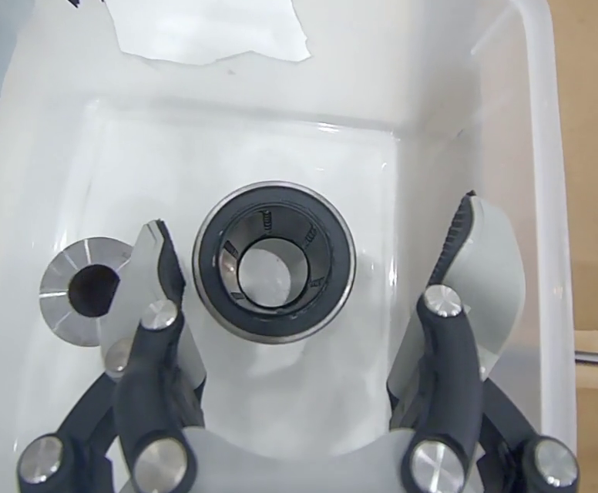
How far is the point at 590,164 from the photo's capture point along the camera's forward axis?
0.668 feet

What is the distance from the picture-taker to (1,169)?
0.18 metres

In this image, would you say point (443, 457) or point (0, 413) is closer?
point (443, 457)

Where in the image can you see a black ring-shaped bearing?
[274, 275]

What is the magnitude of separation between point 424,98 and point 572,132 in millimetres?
112

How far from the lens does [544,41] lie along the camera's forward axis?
105 millimetres

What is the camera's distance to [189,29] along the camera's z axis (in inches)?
5.50

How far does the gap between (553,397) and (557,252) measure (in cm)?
3.7

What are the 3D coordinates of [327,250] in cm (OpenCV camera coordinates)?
(0.8, 0.1, 12.0)

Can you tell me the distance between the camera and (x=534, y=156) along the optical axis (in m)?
0.10

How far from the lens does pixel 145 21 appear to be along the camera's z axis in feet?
0.45

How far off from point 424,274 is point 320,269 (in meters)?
0.07

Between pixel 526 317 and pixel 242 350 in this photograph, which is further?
pixel 242 350

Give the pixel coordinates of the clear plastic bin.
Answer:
(529, 55)

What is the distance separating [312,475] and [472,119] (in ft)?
0.43

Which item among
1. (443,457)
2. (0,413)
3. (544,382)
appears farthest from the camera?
(0,413)

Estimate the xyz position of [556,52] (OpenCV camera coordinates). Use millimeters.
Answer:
(165, -124, 213)

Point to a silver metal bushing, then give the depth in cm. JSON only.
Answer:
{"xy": [86, 290], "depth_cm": 13.6}

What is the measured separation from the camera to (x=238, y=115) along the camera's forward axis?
0.642 ft

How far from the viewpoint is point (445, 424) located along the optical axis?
0.07 meters
